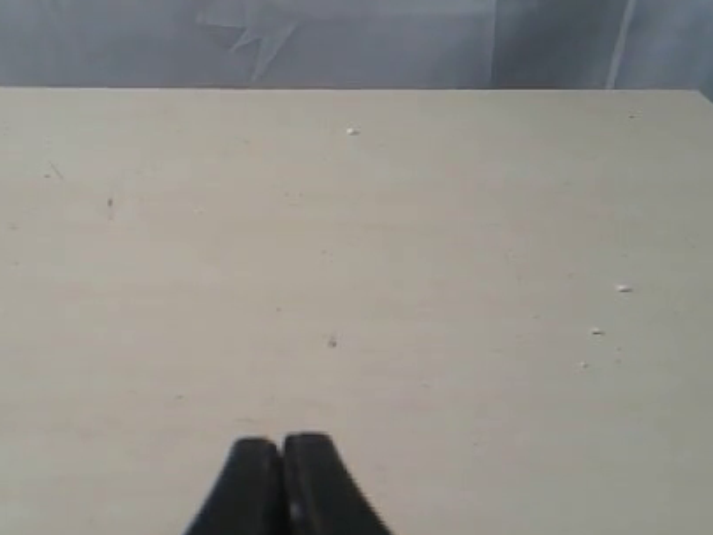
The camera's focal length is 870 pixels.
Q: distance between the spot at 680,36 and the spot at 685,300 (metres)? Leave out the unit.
0.419
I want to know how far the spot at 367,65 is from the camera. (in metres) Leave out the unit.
0.827
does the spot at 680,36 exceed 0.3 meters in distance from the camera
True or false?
True
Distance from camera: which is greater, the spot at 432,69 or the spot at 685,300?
spot at 432,69
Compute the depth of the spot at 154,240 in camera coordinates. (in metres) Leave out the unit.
0.497
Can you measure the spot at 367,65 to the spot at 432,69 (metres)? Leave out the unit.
0.061
